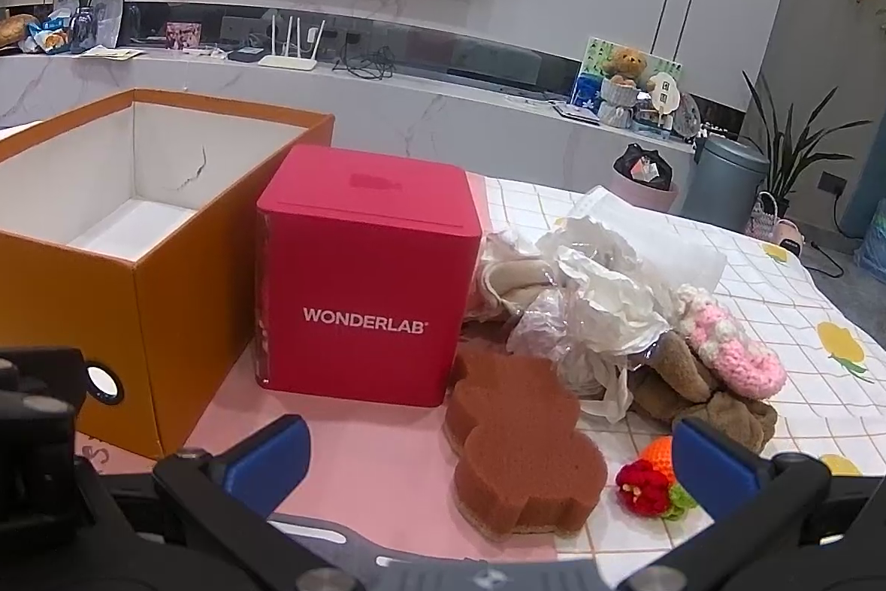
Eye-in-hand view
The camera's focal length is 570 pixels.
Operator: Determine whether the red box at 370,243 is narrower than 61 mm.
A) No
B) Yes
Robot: A
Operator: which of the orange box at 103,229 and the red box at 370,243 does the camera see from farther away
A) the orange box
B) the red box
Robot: A
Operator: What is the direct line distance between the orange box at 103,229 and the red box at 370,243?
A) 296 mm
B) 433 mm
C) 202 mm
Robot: A
